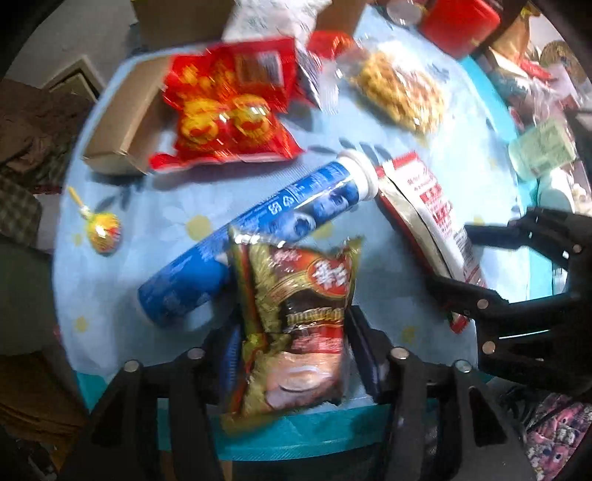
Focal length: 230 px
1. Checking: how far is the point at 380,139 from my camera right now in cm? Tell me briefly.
15.1 cm or so.
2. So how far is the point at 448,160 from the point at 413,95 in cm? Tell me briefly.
About 6.6 cm.
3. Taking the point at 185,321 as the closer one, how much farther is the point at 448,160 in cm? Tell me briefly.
by 4.4 cm
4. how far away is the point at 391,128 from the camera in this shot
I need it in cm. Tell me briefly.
Looks like 15.5 cm.
